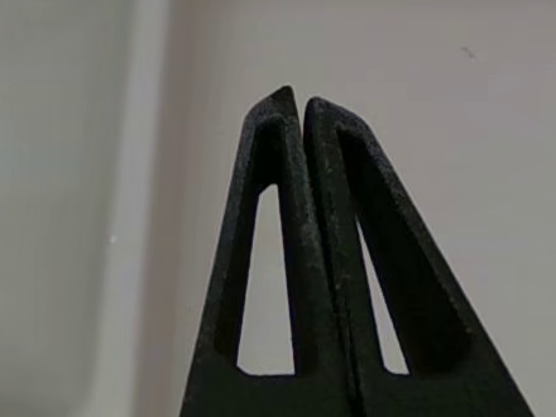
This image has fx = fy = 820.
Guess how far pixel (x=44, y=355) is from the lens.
Maybe 33.9 cm.
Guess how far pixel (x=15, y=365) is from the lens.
Maybe 34.1 cm.
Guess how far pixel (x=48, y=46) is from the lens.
Maybe 41.0 cm.
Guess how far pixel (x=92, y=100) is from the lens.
Maybe 38.0 cm.
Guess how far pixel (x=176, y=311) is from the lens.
Maybe 32.7 cm.
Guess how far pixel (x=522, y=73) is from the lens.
Maybe 37.5 cm.
